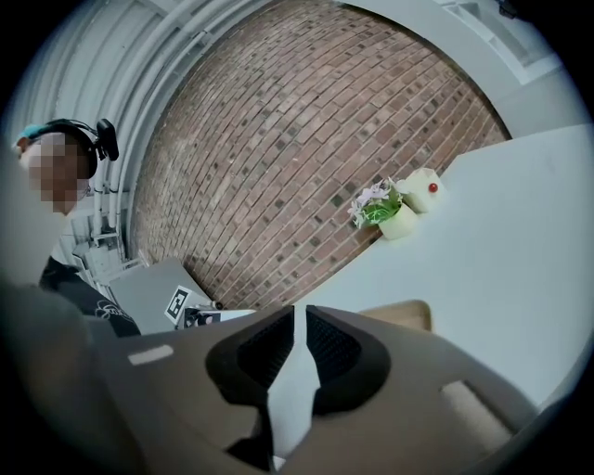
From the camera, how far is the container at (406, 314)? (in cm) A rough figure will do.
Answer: 17 cm
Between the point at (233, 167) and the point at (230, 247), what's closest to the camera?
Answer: the point at (233, 167)
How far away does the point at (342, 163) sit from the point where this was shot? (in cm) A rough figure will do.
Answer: 50 cm
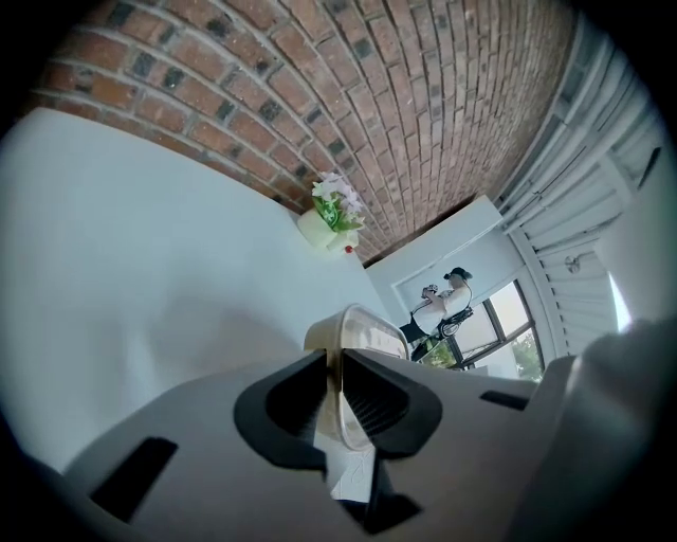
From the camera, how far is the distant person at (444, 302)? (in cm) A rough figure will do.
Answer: 122 cm
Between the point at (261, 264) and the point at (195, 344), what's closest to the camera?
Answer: the point at (195, 344)
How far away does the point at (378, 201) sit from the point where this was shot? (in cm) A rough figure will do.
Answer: 67 cm
